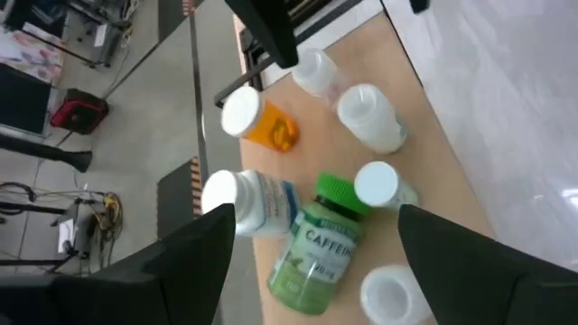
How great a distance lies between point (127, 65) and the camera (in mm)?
3113

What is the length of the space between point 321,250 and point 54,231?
359.7 centimetres

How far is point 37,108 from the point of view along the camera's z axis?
365.4cm

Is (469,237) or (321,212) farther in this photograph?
(321,212)

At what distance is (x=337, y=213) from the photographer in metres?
0.199

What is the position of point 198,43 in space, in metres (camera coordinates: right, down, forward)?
(-0.767, -0.997, 2.389)

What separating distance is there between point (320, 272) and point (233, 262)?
1.524m

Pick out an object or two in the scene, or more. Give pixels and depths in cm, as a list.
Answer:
- blue label [278, 202]: 23.7 cm

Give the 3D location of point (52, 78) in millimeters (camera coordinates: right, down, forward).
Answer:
(-3248, -1172, 3933)

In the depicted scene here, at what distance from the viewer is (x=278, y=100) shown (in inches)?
12.56

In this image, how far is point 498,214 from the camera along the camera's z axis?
0.301 meters

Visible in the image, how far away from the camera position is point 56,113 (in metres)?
2.908

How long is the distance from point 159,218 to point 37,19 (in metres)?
2.816

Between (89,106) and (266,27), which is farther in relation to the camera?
(89,106)

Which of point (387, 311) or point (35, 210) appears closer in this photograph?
point (387, 311)

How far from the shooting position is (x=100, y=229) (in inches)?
99.99

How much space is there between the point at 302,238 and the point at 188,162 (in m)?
2.015

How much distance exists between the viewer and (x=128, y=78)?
9.934ft
